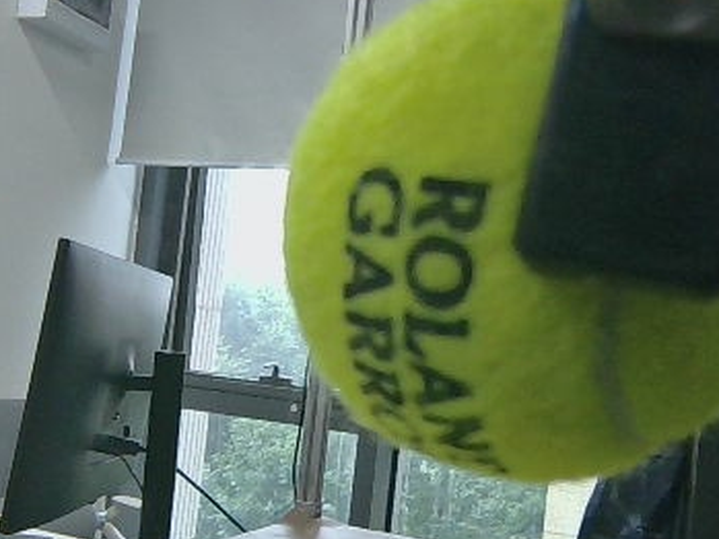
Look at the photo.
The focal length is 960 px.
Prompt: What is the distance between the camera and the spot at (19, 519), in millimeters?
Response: 1014 millimeters

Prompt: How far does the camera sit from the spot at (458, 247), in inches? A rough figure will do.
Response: 5 inches

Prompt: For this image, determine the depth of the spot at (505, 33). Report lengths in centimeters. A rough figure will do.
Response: 12 centimeters

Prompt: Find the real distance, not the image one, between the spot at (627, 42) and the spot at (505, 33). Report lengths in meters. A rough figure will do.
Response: 0.02 meters

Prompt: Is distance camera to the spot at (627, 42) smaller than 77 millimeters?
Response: no

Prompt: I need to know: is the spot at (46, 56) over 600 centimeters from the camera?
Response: no

